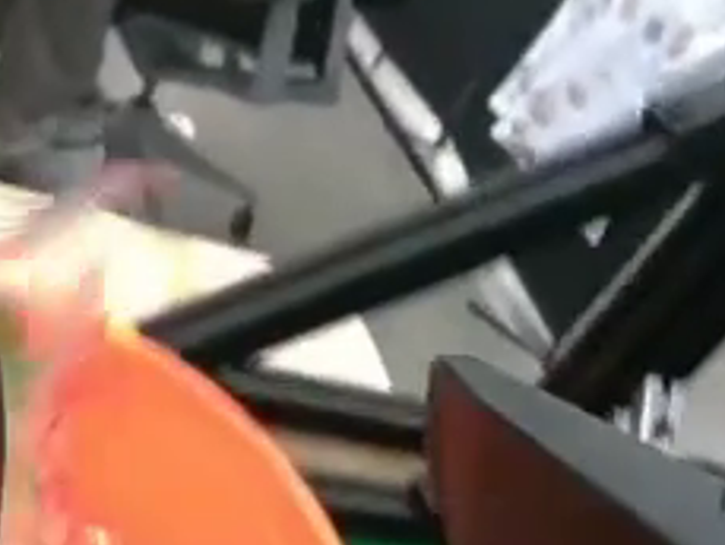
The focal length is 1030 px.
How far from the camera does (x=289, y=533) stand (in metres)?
0.238

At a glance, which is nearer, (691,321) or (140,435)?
(140,435)

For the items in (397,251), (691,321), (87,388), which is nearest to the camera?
(87,388)

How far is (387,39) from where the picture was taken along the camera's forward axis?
11.285 feet

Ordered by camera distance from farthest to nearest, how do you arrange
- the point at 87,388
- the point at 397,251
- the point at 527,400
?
the point at 397,251, the point at 87,388, the point at 527,400

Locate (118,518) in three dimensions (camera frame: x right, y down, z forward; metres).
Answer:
(-0.061, 0.062, 0.254)

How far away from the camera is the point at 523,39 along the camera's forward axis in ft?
10.224

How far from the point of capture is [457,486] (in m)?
0.103

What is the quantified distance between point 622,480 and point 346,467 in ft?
1.178

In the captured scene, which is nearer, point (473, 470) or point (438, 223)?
point (473, 470)

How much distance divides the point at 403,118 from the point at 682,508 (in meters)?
3.328

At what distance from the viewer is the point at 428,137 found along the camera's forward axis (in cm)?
334.3

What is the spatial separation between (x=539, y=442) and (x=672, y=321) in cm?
32.0

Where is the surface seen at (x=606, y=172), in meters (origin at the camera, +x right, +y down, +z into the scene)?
(0.074, -0.032, 0.344)

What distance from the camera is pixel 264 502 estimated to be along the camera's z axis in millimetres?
242

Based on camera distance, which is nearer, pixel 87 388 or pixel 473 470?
pixel 473 470

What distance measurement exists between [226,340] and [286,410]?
0.112 m

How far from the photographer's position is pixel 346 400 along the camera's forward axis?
1.518 feet

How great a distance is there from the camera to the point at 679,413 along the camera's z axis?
1.417 feet

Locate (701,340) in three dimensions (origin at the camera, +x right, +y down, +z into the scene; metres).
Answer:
(0.118, 0.024, 0.403)

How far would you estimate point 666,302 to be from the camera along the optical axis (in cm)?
39.2
